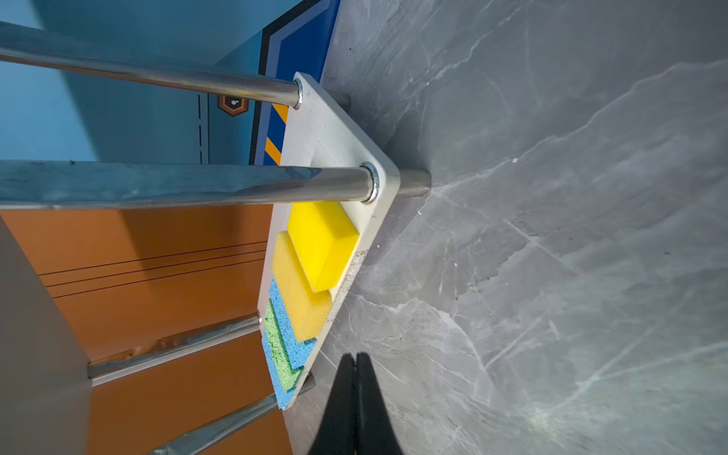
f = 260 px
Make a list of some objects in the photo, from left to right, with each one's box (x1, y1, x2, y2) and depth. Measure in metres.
1. blue sponge: [262, 331, 295, 409], 0.412 m
2. green sponge: [265, 299, 302, 391], 0.360 m
3. blue sponge: [269, 279, 316, 370], 0.326 m
4. yellow sponge: [272, 231, 332, 342], 0.263 m
5. yellow sponge: [288, 202, 359, 292], 0.214 m

